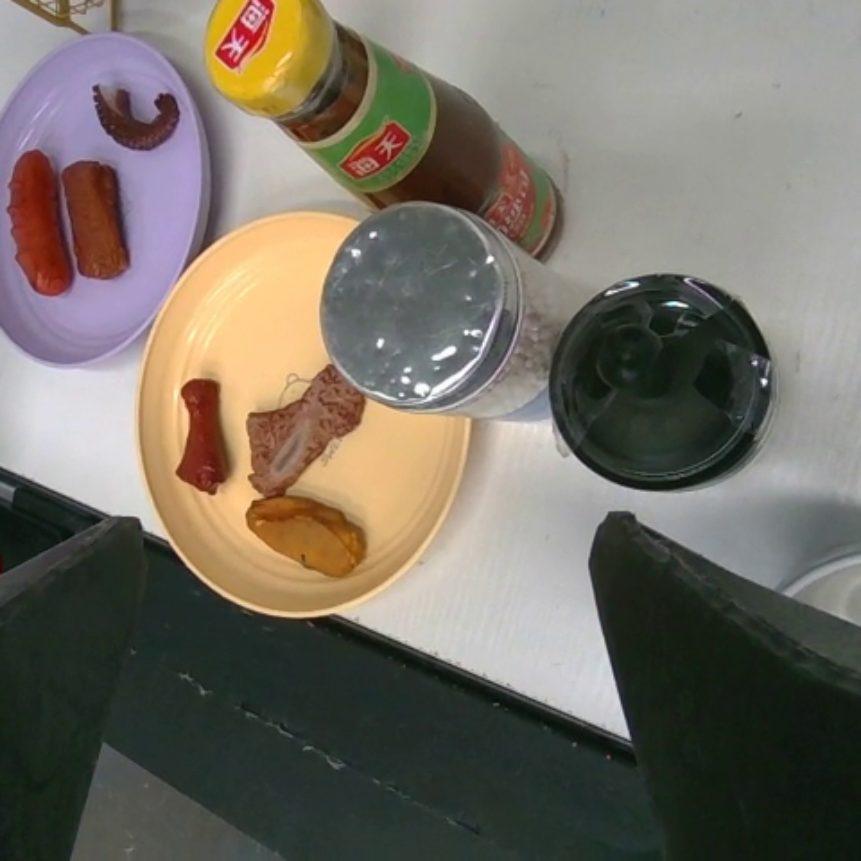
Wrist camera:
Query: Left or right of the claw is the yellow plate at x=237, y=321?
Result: left
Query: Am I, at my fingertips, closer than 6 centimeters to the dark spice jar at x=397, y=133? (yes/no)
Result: No.
